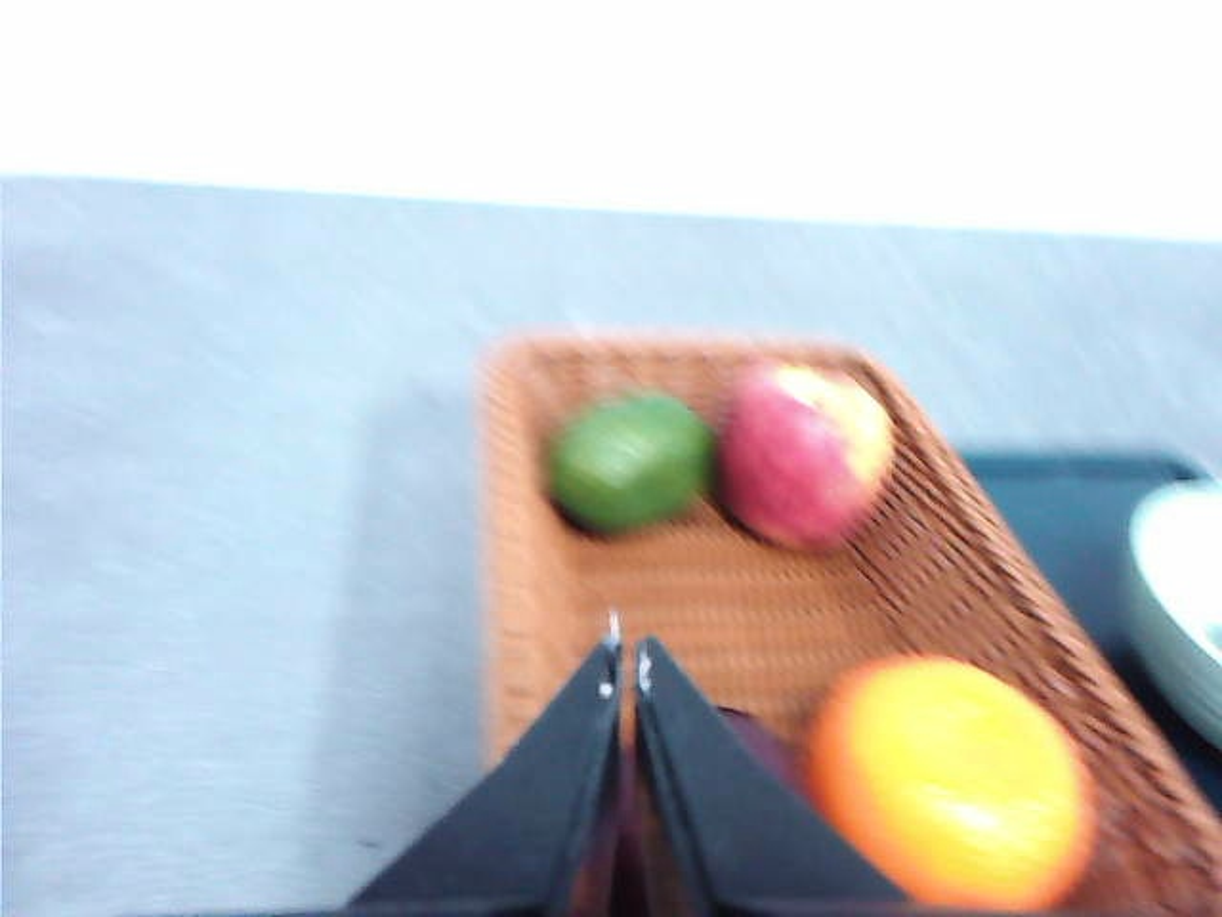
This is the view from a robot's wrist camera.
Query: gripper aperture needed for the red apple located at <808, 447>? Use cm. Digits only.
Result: 6.9
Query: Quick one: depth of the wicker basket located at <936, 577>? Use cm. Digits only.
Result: 34.7
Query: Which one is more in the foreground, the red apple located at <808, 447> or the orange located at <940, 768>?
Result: orange
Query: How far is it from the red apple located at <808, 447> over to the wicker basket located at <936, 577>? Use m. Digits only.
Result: 0.072
